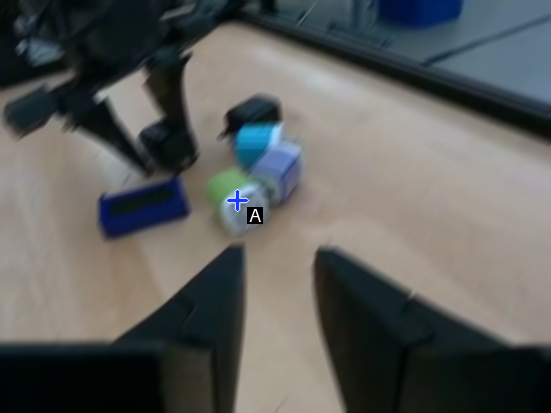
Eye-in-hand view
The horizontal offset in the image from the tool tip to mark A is 1.2 centimetres left.
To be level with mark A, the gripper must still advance 14.2 centimetres.
